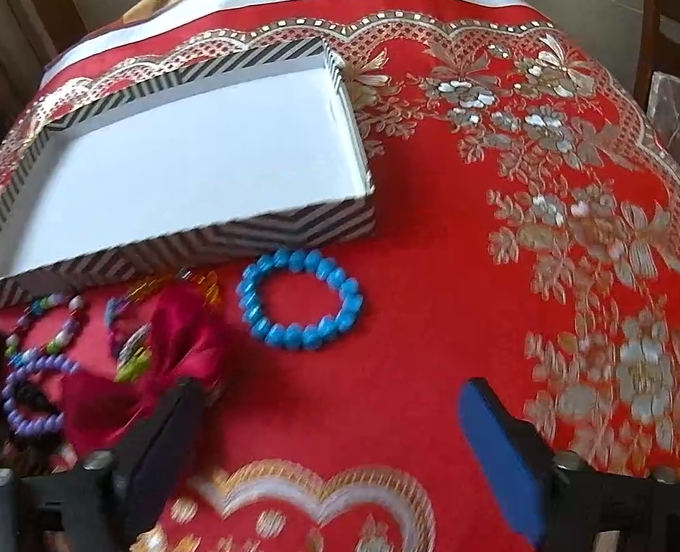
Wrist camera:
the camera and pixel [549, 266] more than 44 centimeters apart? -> Nope
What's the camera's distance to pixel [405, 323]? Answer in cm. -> Around 19.2 centimeters.
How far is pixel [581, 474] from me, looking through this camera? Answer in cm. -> It's 6.2 centimeters away.
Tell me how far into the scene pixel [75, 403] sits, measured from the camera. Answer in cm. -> Its depth is about 14.9 centimeters.
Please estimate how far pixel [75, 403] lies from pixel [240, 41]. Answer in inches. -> The distance is about 14.8 inches.
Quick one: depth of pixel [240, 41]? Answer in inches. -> Maybe 13.6 inches.
